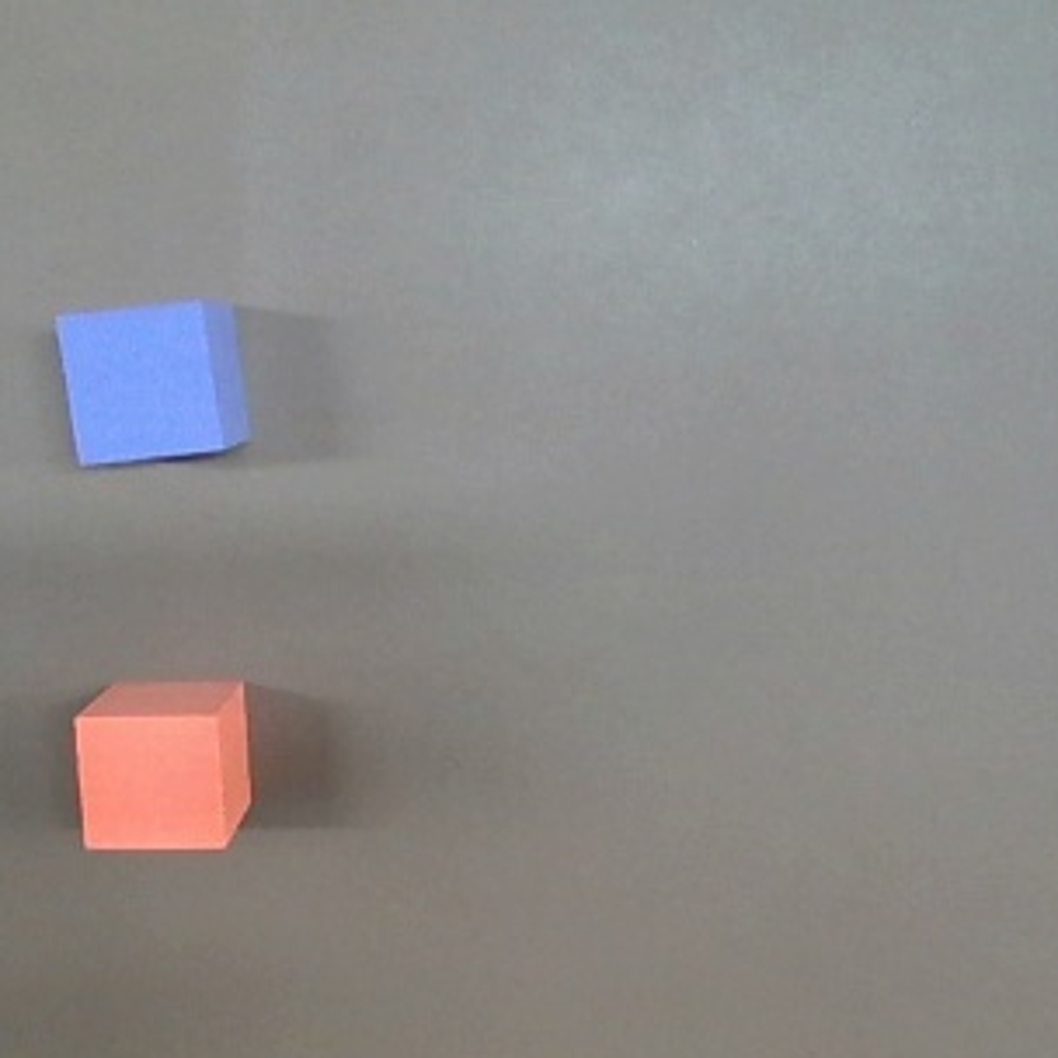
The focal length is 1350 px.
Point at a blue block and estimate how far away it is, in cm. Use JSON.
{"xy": [151, 370], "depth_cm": 53.7}
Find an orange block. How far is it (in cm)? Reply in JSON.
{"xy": [158, 743], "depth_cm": 57.3}
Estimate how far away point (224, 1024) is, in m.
0.67
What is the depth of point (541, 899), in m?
0.65
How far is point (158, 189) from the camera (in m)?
0.58
